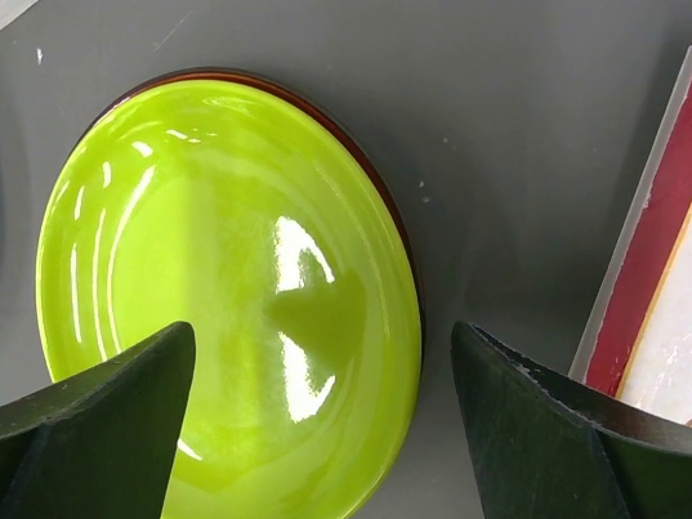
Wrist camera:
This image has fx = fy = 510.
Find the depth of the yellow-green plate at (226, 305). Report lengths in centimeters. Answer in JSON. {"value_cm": 17.3}
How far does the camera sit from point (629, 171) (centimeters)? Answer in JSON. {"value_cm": 13.8}
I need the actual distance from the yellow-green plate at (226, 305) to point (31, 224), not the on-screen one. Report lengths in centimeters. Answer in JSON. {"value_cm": 12.2}
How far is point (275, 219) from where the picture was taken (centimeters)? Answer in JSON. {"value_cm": 16.0}
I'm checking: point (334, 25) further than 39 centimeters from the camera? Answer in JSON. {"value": false}
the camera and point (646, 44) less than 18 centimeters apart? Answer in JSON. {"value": true}
